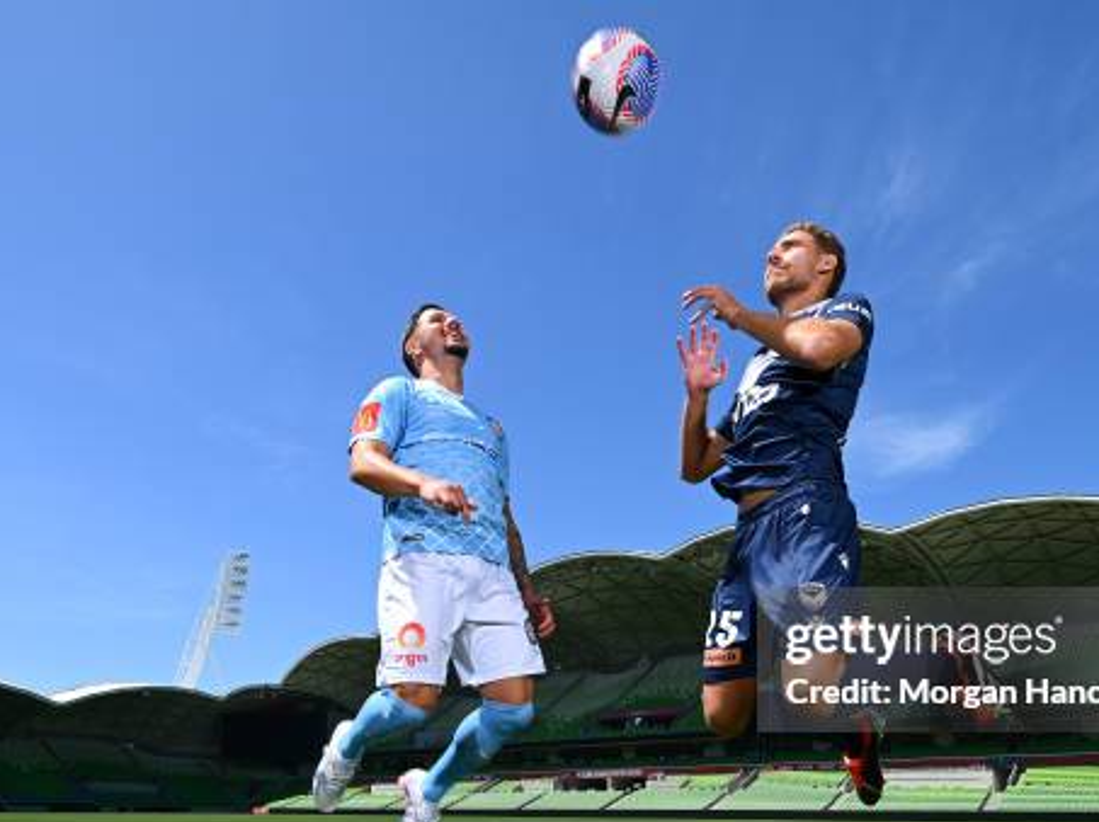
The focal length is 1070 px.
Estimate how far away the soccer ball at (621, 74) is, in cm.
363.1
